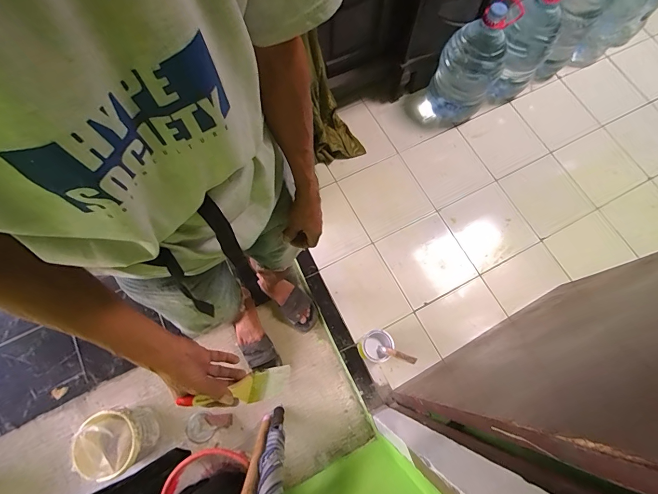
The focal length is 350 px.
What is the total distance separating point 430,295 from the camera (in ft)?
4.455

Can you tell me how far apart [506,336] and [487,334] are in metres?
0.084

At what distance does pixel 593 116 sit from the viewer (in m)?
1.656

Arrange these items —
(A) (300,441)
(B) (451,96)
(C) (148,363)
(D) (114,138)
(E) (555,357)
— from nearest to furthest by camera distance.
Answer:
(D) (114,138) → (C) (148,363) → (E) (555,357) → (A) (300,441) → (B) (451,96)

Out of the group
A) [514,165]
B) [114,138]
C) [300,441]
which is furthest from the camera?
[514,165]

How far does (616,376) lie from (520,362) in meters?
0.249

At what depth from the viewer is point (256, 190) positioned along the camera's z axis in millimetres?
493

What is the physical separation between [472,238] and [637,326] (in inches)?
25.50

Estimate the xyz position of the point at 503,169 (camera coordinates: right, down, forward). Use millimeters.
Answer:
(865, -382, 1742)

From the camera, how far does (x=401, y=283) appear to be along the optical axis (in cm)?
136.9

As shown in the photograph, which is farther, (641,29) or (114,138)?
(641,29)

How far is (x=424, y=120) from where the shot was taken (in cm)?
161.8

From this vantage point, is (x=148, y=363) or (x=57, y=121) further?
(x=148, y=363)

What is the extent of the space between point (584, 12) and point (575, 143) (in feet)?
1.852

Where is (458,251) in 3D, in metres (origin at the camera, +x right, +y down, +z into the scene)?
(0.525, 0.017, 1.429)

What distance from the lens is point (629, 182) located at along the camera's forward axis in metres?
1.576

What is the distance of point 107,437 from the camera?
100.4cm

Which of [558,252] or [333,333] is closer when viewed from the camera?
[333,333]

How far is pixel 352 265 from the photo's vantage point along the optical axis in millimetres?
1397

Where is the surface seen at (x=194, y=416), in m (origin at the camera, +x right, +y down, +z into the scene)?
(-0.470, 0.590, 1.243)

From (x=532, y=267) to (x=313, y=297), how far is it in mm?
901

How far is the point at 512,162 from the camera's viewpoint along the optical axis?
1711 millimetres

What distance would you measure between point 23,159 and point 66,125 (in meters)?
0.037
